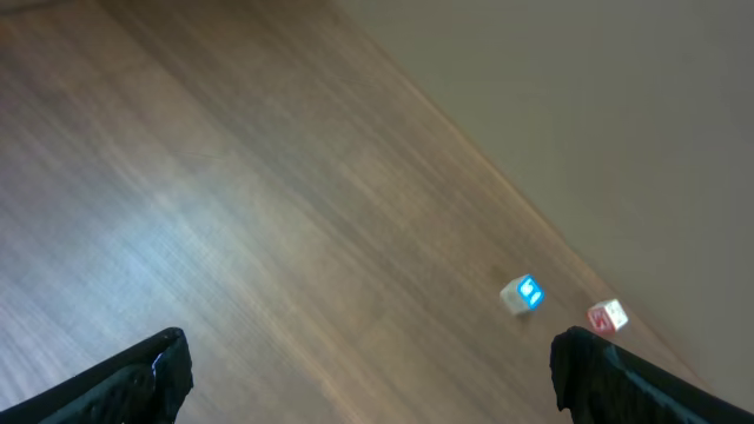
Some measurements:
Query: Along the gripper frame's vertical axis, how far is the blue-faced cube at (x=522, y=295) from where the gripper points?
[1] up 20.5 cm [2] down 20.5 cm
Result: 2
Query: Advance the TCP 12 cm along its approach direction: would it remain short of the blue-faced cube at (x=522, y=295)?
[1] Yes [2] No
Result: 1
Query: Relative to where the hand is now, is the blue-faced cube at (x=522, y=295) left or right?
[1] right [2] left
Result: 1
